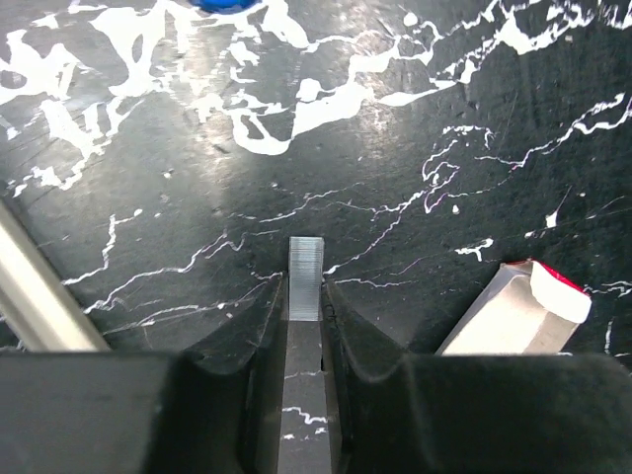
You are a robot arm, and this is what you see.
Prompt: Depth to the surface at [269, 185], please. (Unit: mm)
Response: 145 millimeters.

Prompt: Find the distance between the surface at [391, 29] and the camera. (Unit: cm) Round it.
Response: Its depth is about 14 centimeters.

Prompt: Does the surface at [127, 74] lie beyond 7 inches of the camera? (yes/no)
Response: no

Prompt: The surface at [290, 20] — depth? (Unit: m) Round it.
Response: The depth is 0.13 meters.

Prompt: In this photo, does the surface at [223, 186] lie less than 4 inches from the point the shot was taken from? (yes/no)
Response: no

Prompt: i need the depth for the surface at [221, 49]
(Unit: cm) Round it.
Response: 13 centimeters, roughly.

